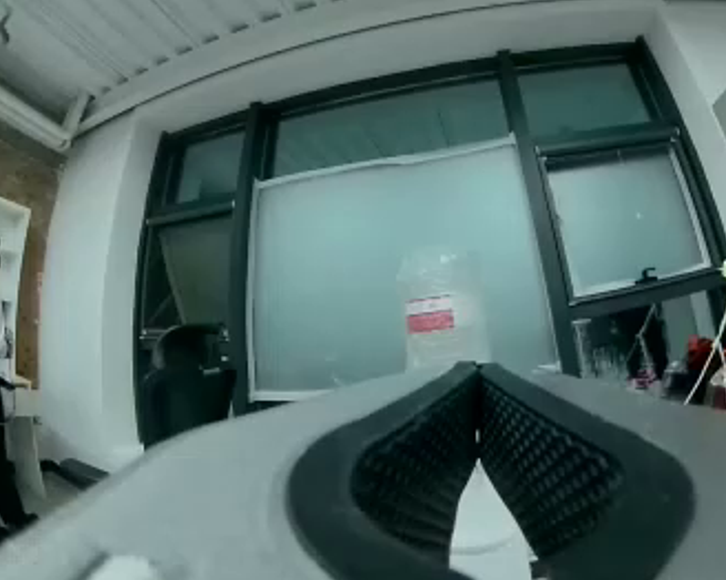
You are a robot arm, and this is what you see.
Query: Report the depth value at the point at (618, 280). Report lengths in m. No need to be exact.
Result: 1.3 m
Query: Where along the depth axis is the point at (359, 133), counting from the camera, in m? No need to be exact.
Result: 2.0 m
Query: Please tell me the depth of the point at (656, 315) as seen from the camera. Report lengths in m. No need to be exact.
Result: 1.5 m
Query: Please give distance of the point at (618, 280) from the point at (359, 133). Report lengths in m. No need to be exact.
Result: 1.7 m
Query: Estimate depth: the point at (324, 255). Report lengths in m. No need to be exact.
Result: 1.9 m
